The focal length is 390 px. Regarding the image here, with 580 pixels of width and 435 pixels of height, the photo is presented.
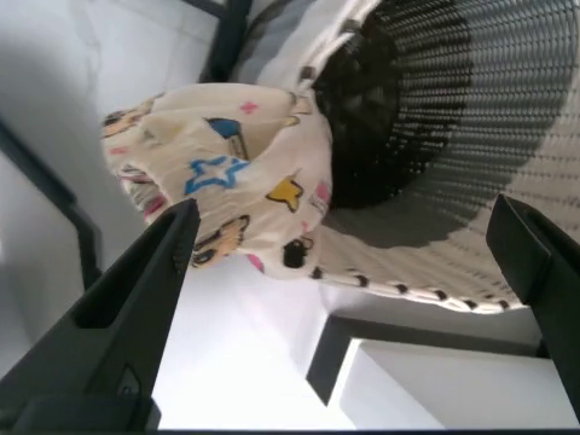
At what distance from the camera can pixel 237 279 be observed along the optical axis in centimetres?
68.4

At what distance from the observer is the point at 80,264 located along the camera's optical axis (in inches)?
16.26

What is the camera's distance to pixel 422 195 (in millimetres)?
549

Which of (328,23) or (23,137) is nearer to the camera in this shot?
(328,23)

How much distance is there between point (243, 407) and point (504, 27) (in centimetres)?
79.0

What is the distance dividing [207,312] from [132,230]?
186 mm

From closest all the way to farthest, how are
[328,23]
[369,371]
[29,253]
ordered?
[328,23], [29,253], [369,371]

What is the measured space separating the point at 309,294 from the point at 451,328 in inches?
16.15

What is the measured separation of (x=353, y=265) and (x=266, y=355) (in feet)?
1.768

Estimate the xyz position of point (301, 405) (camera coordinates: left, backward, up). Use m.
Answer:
(-0.024, -0.816, -0.393)

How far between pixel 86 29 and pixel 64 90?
8.3cm

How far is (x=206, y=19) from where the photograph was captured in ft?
1.879

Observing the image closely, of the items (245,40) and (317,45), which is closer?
(317,45)

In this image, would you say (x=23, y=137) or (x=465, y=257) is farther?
(x=23, y=137)

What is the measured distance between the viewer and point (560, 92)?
1.583ft

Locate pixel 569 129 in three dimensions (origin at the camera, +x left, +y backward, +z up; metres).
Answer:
(-0.339, -0.450, 0.106)

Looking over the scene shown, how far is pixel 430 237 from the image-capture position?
0.447 meters

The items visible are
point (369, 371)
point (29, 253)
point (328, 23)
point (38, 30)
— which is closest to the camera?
point (328, 23)

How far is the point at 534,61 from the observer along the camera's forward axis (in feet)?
1.680

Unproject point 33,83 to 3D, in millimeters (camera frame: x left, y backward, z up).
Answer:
(327, -517, 171)

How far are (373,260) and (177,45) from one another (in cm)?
44.4

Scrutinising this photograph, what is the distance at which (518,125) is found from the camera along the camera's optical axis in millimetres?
510

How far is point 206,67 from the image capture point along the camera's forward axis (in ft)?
1.924
